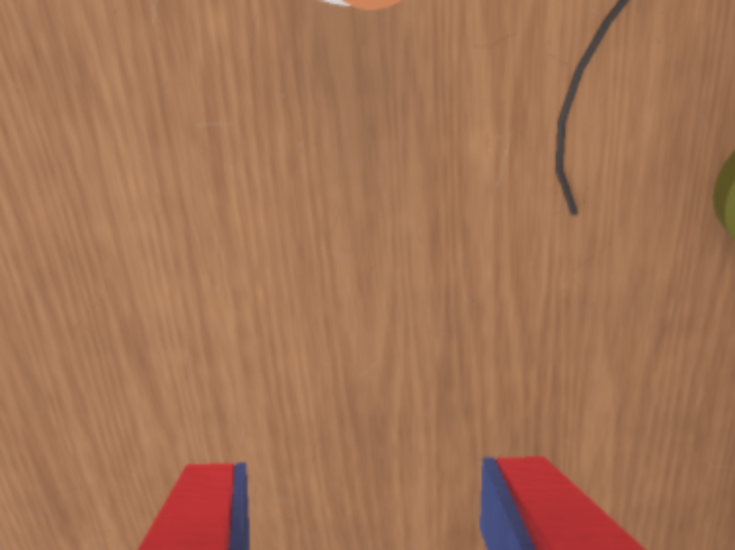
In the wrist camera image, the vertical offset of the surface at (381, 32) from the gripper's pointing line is 32 mm up.
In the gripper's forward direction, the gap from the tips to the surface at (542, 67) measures 399 mm.
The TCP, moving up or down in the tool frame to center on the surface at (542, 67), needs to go 12 mm up.
